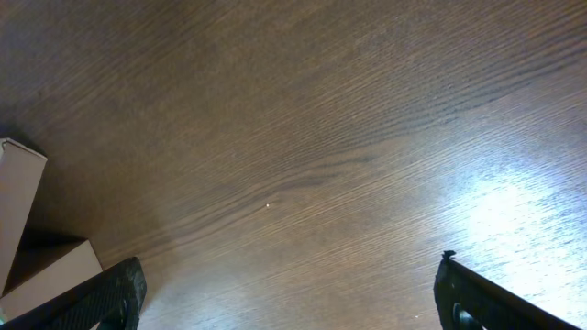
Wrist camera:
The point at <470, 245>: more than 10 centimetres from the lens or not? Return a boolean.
true
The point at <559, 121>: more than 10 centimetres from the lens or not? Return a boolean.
true
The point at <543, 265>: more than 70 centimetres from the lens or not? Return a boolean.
false
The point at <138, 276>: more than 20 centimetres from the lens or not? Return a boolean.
false
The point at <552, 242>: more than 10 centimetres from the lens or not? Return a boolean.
true
